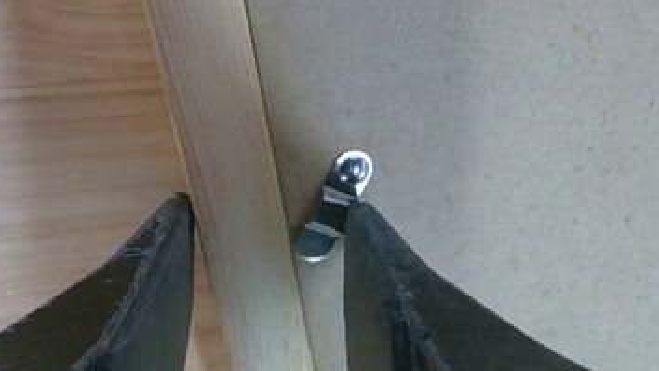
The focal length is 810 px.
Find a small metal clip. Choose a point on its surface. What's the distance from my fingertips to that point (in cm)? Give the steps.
Where the fingertips would meet: pixel (267, 219), depth ≈ 14.9 cm
Small metal clip: pixel (345, 181), depth ≈ 15.4 cm
Ahead = object depth - fingertip depth = 15.4 - 14.9 = 0.5 cm
Right of the fingertips ≈ 1.5 cm
Down from the fingertips ≈ -0.7 cm
Straight-line distance = sqrt(ahead^2 + right^2 + down^2) = sqrt(0.5^2 + 1.5^2 + (-0.7)^2) = 1.7 cm
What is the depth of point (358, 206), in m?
0.141
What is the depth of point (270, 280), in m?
0.151
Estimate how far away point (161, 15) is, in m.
0.133
